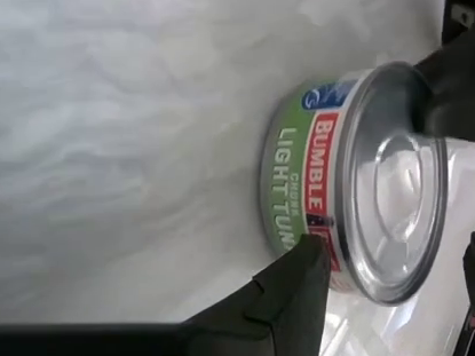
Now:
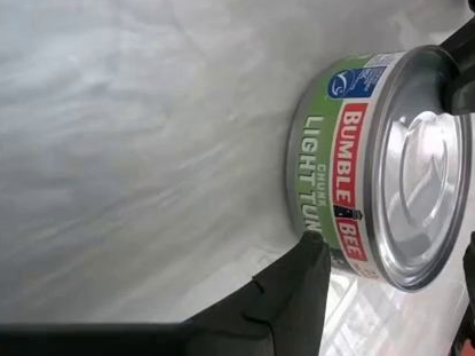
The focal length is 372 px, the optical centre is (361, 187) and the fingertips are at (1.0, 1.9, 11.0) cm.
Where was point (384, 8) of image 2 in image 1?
[360, 37]
